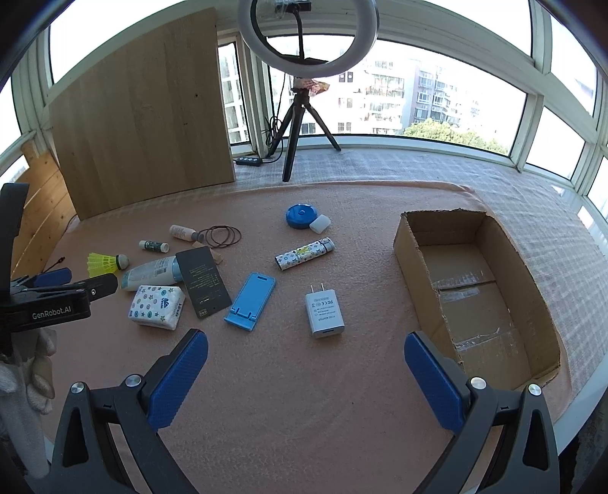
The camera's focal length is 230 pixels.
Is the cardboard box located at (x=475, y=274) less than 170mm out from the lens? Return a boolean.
false
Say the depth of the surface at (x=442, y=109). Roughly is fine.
~483mm
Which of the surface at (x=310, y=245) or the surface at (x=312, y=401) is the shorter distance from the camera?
the surface at (x=312, y=401)
